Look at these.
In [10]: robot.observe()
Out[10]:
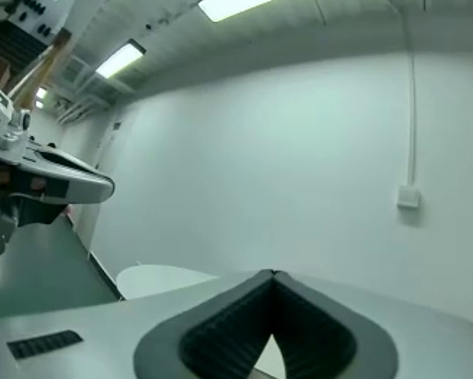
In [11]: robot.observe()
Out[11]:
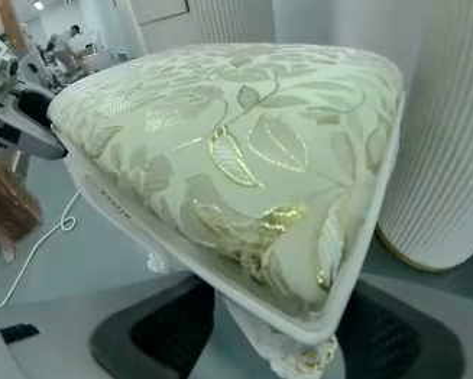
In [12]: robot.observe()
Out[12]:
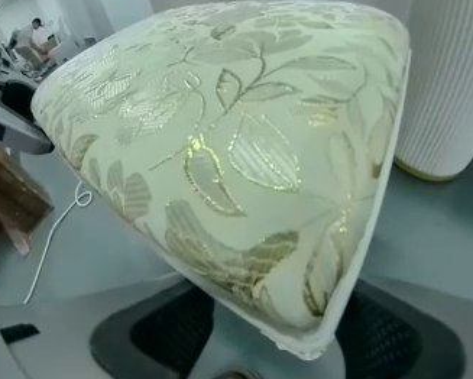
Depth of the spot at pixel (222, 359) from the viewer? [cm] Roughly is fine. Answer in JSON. {"estimate_cm": 35}
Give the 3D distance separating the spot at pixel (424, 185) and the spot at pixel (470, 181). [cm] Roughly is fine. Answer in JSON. {"estimate_cm": 15}
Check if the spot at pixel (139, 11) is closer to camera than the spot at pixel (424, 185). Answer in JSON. {"estimate": false}
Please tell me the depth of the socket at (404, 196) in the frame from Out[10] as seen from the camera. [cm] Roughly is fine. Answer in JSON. {"estimate_cm": 71}
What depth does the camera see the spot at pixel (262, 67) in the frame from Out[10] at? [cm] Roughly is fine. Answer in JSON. {"estimate_cm": 147}
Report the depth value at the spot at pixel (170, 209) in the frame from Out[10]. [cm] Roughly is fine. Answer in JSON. {"estimate_cm": 167}
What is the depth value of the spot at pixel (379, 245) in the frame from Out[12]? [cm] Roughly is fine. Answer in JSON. {"estimate_cm": 38}
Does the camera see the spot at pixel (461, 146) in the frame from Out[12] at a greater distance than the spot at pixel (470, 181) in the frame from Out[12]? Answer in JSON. {"estimate": false}
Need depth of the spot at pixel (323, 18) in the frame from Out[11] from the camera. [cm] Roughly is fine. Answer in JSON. {"estimate_cm": 55}
